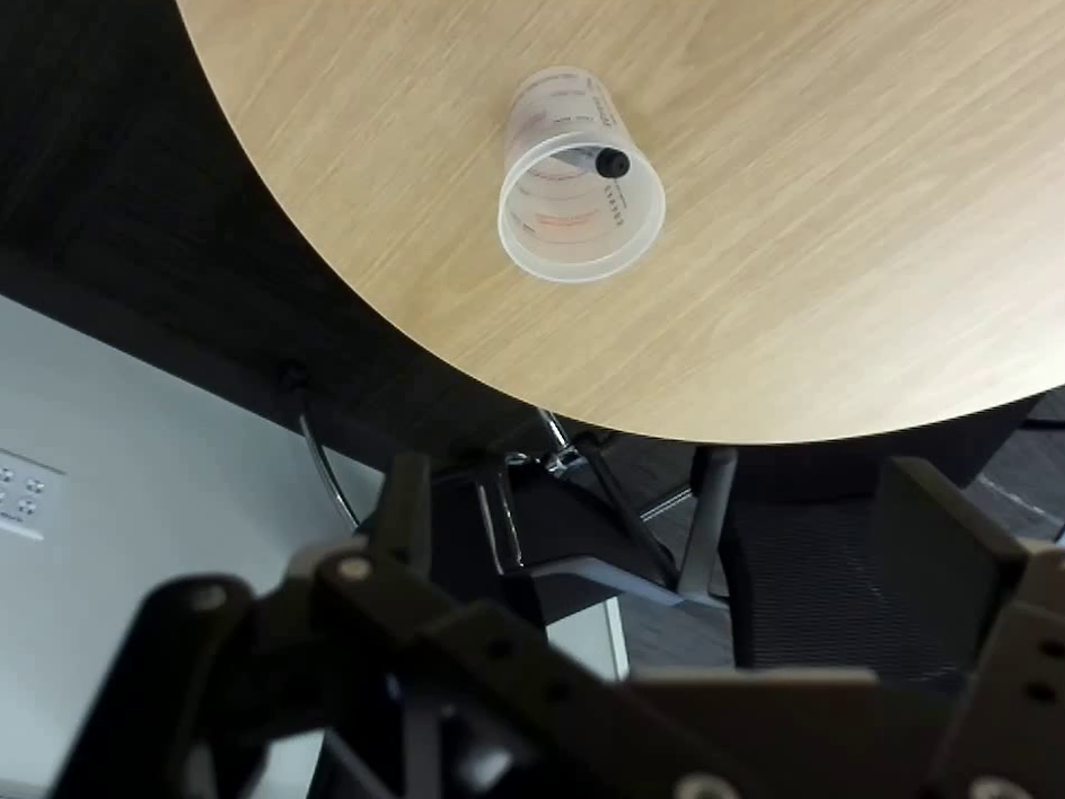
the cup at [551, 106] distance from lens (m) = 0.461
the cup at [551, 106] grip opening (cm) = 8.1
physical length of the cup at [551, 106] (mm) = 126
